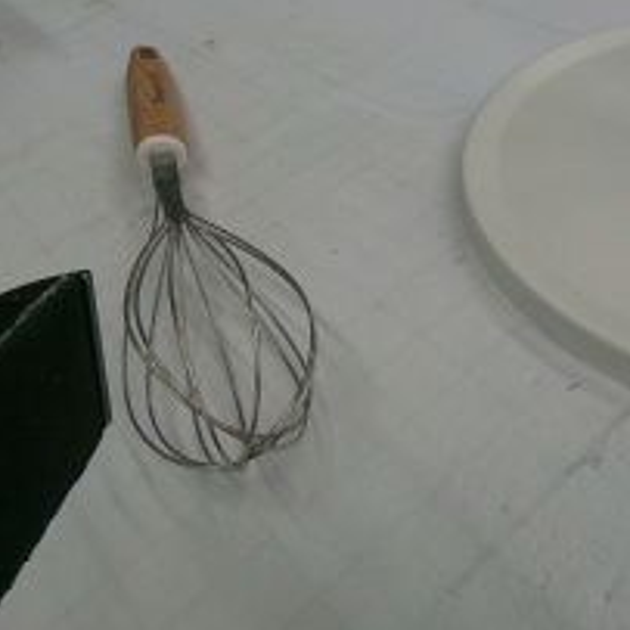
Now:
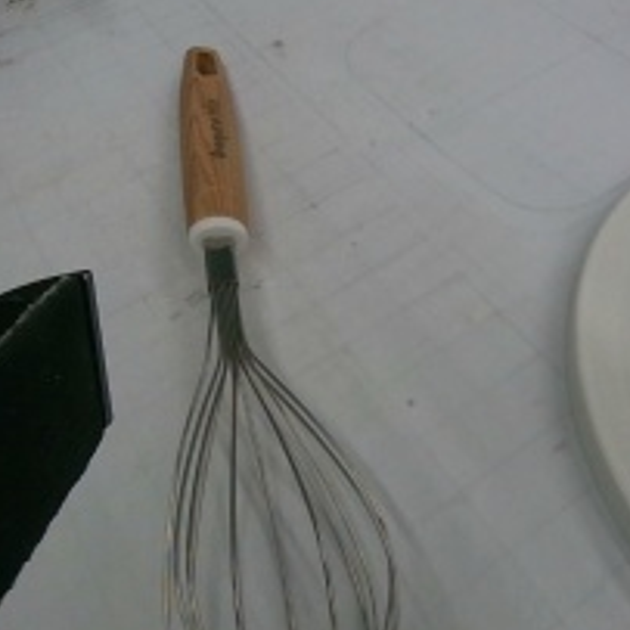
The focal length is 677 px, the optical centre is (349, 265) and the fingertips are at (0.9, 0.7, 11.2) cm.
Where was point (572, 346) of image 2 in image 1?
[464, 193]
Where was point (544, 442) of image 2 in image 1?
[447, 258]
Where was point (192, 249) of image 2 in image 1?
[139, 167]
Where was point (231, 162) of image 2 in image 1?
[170, 107]
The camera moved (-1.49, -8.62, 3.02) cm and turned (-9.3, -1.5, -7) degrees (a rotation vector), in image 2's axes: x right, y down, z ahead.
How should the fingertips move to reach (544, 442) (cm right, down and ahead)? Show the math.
Same point in image 1: (447, 258)
Lens distortion: small
With the camera's turn undone = (447, 258) rotated by (9.3, 1.5, 7) degrees = (474, 160)
Shift in y = 160 - 442 = -282 px
Pixels from centre = 160 - 265 = -105 px
Depth = (focal length × move down - pixels from centre × move ahead) / shift = (677 × (-8.62) - (-105) × 3.02) / (-282) = (-5835.74 - (-317.1)) / (-282) = -5518.64 / (-282) = 19.6 cm
Right of the camera = (x - centre x) × depth / focal length = (544 - 349) × 19.6 / 677 = 5.6 cm
Down from the camera = (y - centre y) × depth / focal length = (442 - 265) × 19.6 / 677 = 5.1 cm
Offset = (right, down, depth) - fingertips = (5.6, 5.1, 19.6) - (0.9, 0.7, 11.2) = (4.7, 4.4, 8.4) cm
Between the fingers? no
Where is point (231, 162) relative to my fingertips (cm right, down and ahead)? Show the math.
Same point in image 1: (170, 107)
Lens distortion: small
With the camera's turn undone = (170, 107) rotated by (9.3, 1.5, 7) degrees = (208, -34)
Shift in y = -34 - 162 = -196 px
Pixels from centre = -34 - 265 = -299 px
Depth = (focal length × move down - pixels from centre × move ahead) / shift = (677 × (-8.62) - (-299) × 3.02) / (-196) = (-5835.74 - (-902.98)) / (-196) = -4932.76 / (-196) = 25.2 cm
Right of the camera = (x - centre x) × depth / focal length = (231 - 349) × 25.2 / 677 = -4.4 cm
Down from the camera = (y - centre y) × depth / focal length = (162 - 265) × 25.2 / 677 = -3.8 cm
Offset = (right, down, depth) - fingertips = (-4.4, -3.8, 25.2) - (0.9, 0.7, 11.2) = (-5.3, -4.5, 14.0) cm
Between the fingers? no
